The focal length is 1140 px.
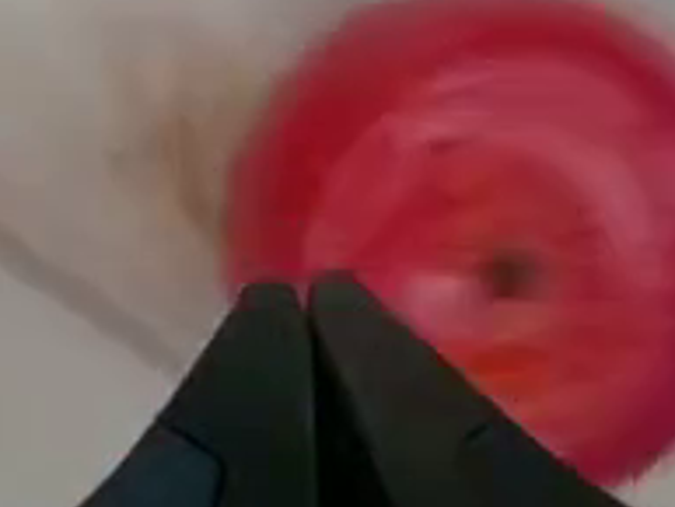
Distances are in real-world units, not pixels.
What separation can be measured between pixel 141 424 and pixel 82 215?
4.0 cm

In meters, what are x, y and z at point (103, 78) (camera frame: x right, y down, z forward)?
(-0.041, -0.030, 0.193)

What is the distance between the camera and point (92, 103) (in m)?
0.19

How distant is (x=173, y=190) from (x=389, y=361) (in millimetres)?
119

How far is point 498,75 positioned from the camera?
0.20 m

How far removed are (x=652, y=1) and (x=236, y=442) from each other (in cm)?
17.3

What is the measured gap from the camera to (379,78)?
200 millimetres

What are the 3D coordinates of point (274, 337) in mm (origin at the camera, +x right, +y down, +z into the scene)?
(-5, 7, 92)

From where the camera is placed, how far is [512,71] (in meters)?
0.20

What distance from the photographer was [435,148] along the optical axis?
0.661 ft

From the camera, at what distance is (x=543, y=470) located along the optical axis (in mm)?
74

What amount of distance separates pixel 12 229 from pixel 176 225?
1.15 inches

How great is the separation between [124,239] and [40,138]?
23 mm

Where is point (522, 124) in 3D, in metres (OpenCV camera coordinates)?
(0.032, -0.023, 0.206)

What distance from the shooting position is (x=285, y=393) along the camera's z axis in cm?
8.2

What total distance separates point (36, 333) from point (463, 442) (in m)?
0.14

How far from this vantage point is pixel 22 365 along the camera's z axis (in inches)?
7.85

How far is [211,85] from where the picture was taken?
20.0 cm
